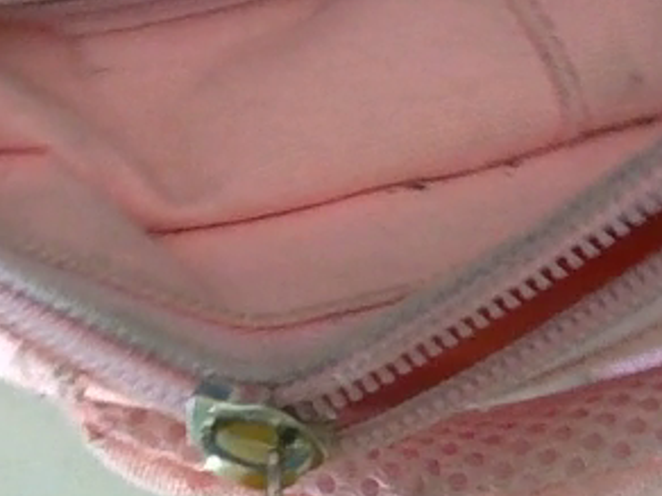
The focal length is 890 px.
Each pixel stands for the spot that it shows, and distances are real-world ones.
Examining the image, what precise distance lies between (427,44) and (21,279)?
65mm

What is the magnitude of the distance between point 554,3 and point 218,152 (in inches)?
1.99

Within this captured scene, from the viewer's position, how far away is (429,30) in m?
0.128

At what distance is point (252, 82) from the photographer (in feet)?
0.422

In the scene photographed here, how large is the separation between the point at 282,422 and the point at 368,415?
1.3 cm

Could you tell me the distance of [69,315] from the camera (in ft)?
0.316

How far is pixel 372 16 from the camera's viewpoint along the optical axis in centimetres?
13.0

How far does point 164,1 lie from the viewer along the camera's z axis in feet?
0.436

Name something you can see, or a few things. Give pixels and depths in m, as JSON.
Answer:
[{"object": "metal slider", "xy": [255, 431], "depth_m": 0.096}]

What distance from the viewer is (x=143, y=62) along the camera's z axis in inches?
5.24

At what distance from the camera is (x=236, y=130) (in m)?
0.125

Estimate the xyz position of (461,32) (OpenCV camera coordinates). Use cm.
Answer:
(1.8, -3.0, 12.7)

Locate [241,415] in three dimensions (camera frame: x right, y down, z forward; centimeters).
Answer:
(-1.0, 1.8, 9.6)

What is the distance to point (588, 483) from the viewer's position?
0.114 meters

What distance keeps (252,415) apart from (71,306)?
2.3 cm
